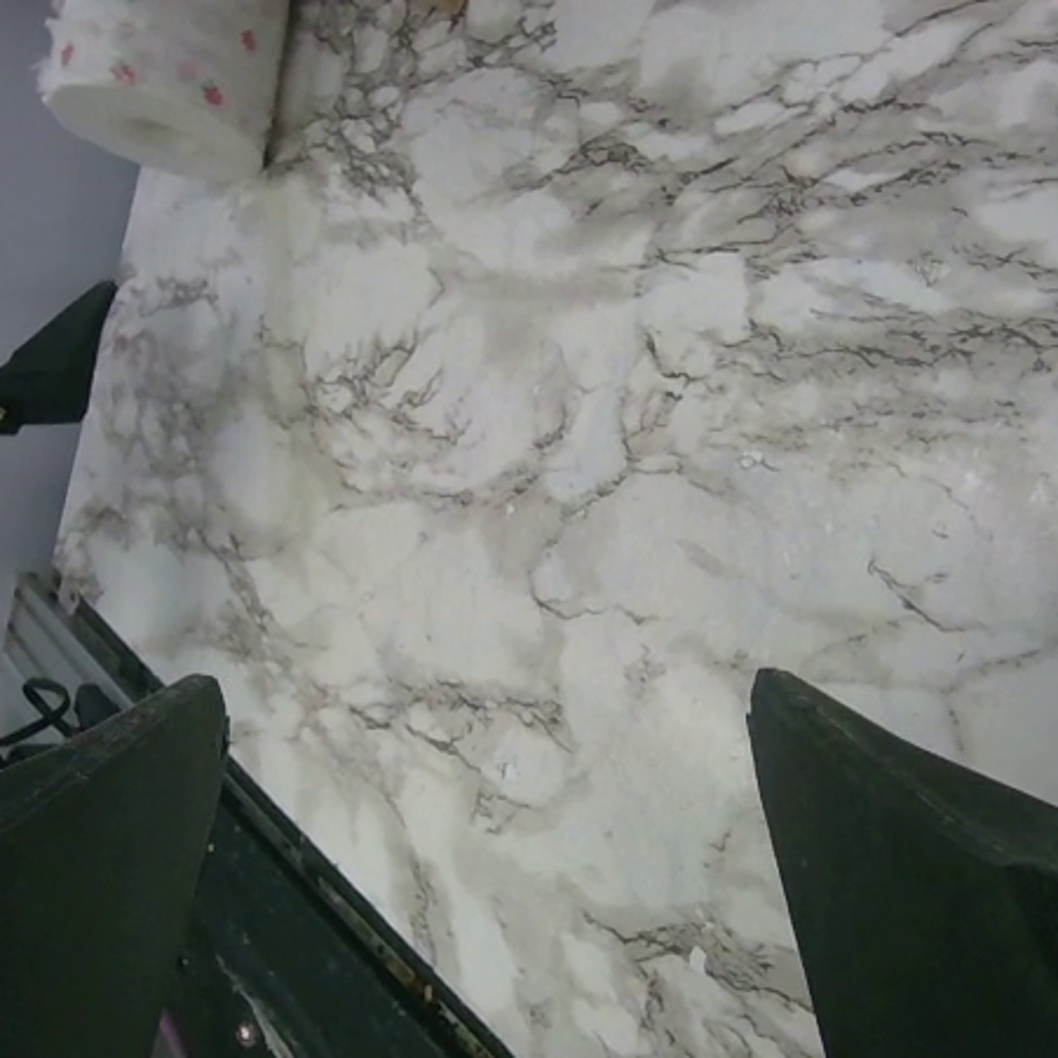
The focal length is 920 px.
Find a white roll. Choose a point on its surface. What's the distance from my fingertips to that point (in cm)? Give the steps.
Where the fingertips would meet: at (484, 690), depth ~ 14.9 cm
White roll: at (165, 83), depth ~ 44.4 cm
Forward = object depth - fingertip depth = 44.4 - 14.9 = 29.5 cm
Right of the fingertips ~ -16.8 cm
Down from the fingertips ~ -25.6 cm
Total distance = sqrt(forward**2 + right**2 + down**2) = sqrt(29.5**2 + (-16.8)**2 + (-25.6)**2) = 42.5 cm
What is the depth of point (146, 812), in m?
0.114
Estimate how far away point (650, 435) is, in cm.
30.1
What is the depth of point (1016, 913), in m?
0.068
